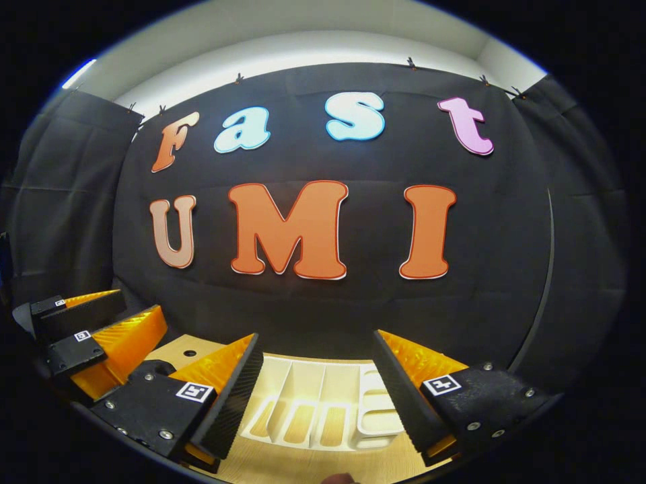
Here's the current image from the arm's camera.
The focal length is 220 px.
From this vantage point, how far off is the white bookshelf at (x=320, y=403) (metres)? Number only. 0.40
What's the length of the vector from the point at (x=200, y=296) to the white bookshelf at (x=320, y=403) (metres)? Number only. 0.56
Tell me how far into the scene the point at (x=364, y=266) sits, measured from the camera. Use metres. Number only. 0.56
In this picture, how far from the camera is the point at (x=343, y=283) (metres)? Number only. 0.58
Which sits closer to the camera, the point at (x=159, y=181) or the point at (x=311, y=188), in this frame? point at (x=311, y=188)
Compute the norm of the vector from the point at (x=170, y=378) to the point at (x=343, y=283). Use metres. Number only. 0.53
